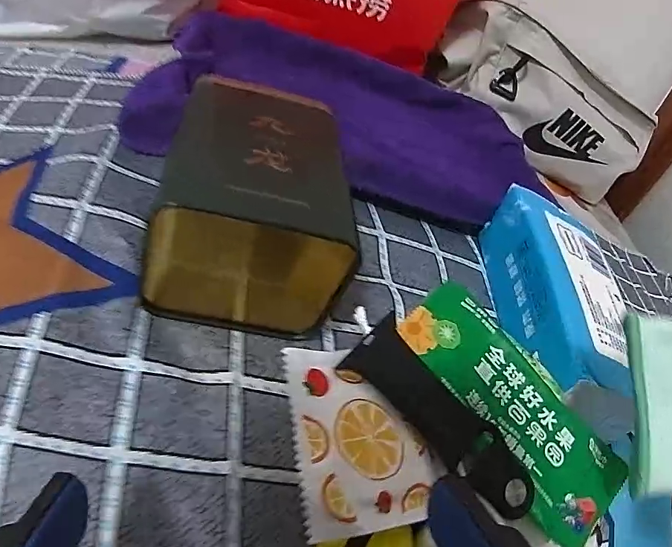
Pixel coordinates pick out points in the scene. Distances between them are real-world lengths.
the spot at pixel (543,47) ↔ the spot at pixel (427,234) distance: 0.33 metres
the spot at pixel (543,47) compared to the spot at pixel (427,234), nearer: the spot at pixel (427,234)
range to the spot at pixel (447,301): 0.19 metres
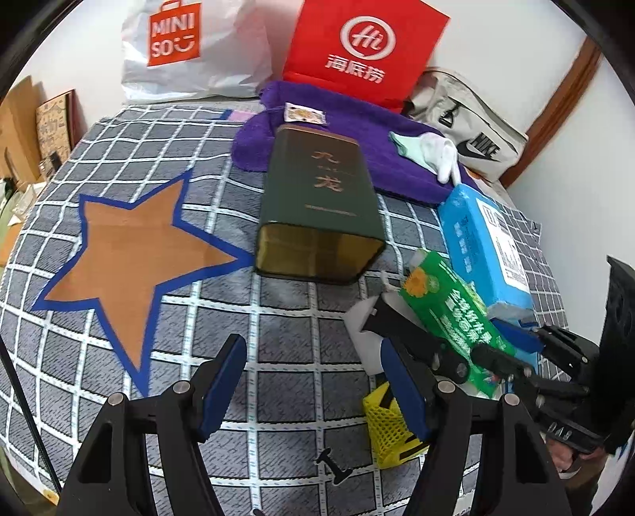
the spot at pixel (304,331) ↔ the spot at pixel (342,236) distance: 0.07 metres
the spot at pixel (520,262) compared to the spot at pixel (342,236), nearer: the spot at pixel (342,236)
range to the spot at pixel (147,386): 0.12 metres
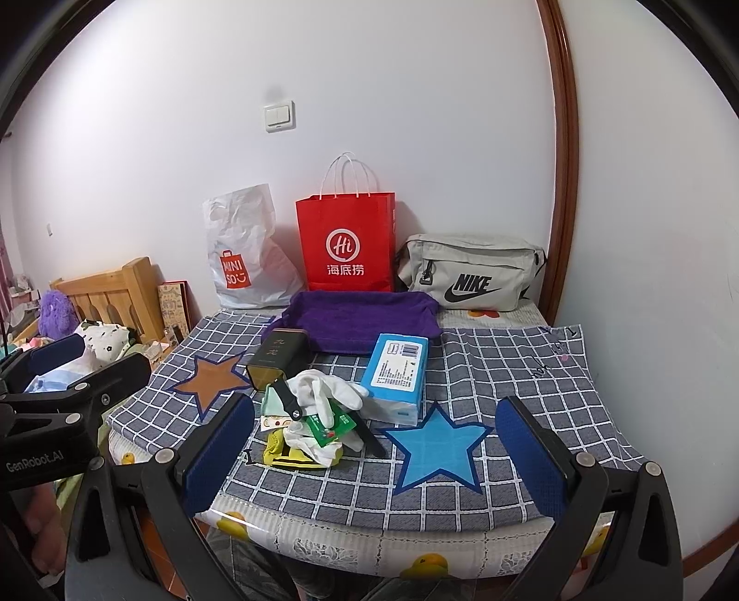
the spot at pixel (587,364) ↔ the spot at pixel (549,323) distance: 0.24 metres
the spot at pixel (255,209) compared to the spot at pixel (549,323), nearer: the spot at pixel (255,209)
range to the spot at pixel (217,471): 0.07 metres
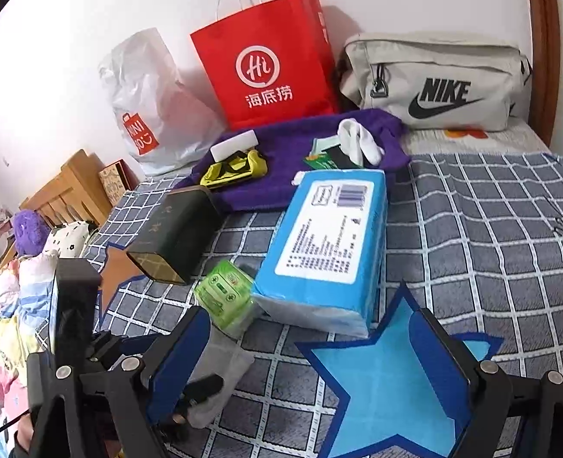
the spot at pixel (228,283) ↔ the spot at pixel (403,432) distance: 0.20 metres
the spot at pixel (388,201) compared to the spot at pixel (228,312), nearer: the spot at pixel (228,312)
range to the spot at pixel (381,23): 0.39 metres
